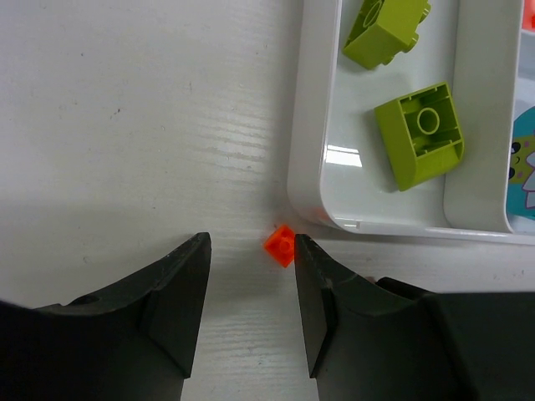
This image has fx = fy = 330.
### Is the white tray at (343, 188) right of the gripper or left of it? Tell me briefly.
Confirmed: right.

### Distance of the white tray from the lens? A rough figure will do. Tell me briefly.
Close to 7 inches.

